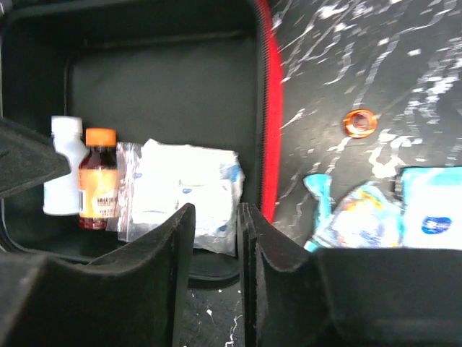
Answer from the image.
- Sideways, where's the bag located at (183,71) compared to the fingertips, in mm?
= 37 to the left
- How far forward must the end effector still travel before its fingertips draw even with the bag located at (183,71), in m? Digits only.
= 0.183
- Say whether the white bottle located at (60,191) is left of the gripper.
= yes
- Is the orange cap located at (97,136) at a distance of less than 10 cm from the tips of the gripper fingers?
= no
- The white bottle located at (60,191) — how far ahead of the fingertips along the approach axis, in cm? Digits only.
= 9.1
